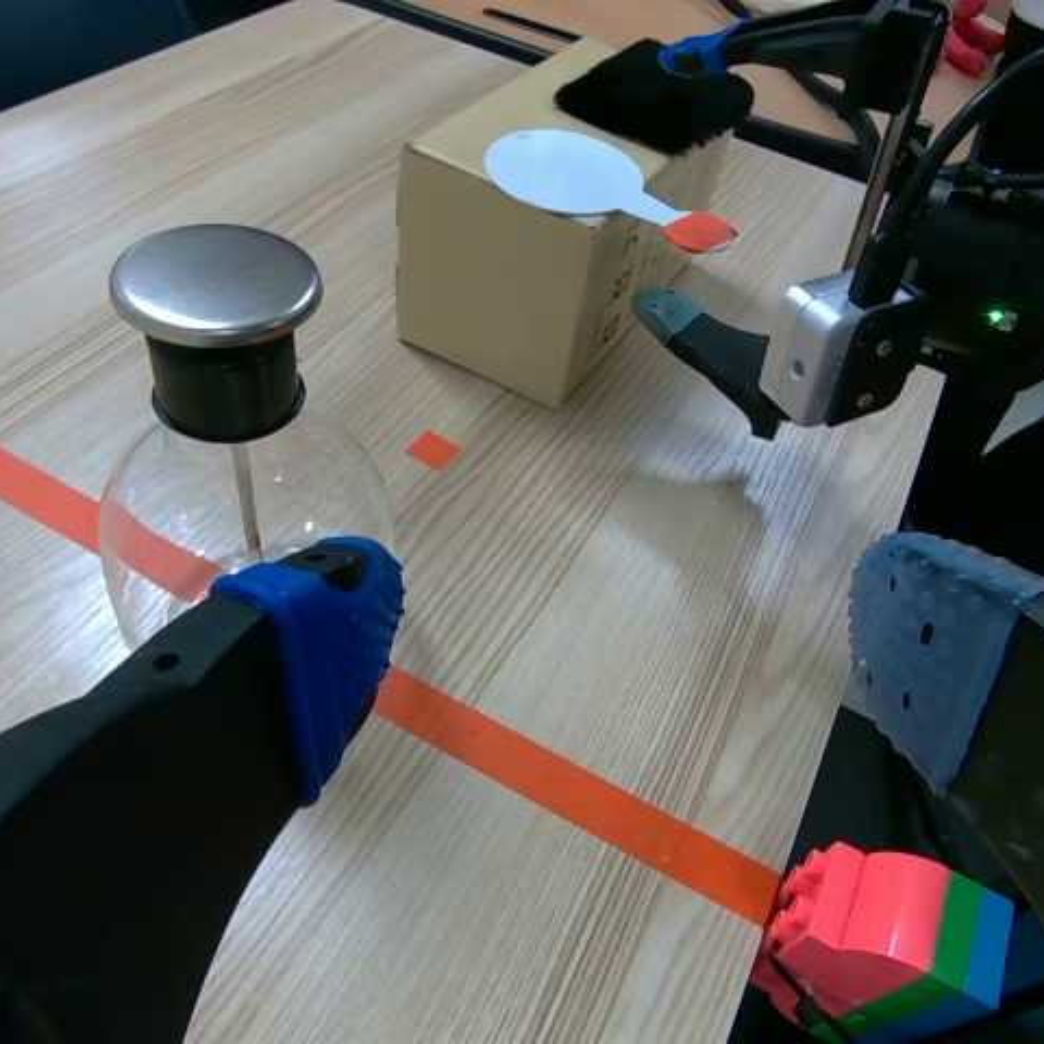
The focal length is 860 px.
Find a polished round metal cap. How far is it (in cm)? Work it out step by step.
Position in the image: (196, 283)
Edges: (109, 286), (320, 286)
Apparent size = 320 - 109 = 211 px
Real size: about 4.8 cm
Depth = focal length * real size / apparent size = 860 * 4.8 / 211 = 19.6 cm
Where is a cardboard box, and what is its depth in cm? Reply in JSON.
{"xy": [516, 292], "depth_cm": 38.7}
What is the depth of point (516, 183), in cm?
35.7
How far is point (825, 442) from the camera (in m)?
0.436
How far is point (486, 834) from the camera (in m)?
0.284
